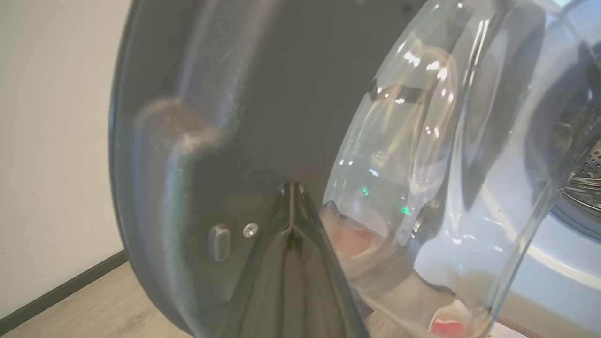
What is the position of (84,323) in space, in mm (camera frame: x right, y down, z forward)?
(-536, 403, 541)

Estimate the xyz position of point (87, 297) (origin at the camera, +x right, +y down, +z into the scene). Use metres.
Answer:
(-0.581, 0.371, 0.601)

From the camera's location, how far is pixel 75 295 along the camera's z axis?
1.984 feet

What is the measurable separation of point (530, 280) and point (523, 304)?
2.83 inches

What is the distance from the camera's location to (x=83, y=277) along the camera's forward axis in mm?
633

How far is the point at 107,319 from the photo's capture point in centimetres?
55.2

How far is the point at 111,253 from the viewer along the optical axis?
0.695 m

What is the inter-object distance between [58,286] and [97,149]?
40.5cm

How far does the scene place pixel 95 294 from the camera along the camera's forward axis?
1.991ft

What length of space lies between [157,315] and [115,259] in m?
0.257

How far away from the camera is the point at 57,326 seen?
1.744ft

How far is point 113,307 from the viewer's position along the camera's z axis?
22.75 inches

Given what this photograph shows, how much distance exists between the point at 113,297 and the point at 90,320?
0.067 metres

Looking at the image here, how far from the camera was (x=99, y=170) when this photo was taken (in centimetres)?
60.5

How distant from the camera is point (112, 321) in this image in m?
0.550

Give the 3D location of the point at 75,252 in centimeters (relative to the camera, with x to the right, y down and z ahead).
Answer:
(-61.4, 24.9, 60.6)
